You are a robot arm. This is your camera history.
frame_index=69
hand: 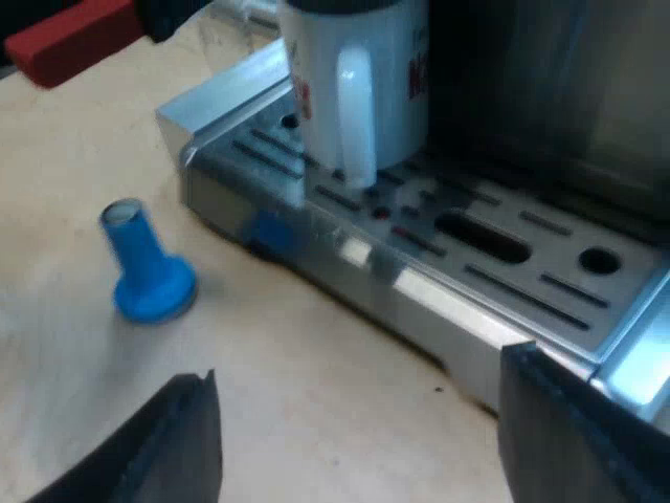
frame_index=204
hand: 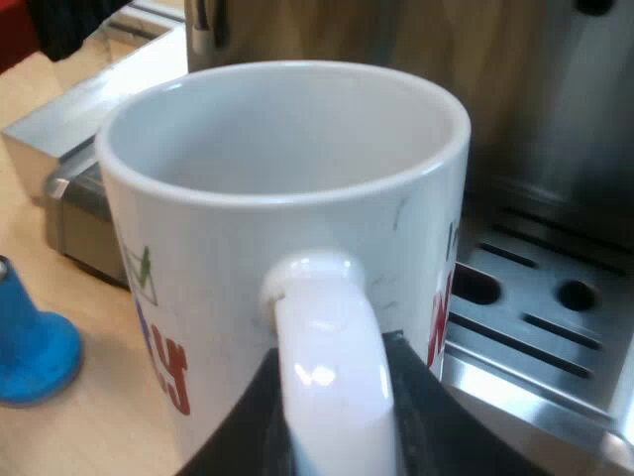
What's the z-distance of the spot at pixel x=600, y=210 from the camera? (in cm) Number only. 30.4
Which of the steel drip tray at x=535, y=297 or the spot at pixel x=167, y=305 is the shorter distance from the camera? spot at pixel x=167, y=305
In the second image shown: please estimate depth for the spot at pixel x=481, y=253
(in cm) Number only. 29.4
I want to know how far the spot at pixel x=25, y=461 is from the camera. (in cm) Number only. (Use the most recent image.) 27.7
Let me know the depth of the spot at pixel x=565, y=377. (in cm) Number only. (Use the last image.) 24.5
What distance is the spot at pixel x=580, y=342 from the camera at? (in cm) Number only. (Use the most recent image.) 25.8
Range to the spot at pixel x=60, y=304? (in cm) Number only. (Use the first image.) 41.6
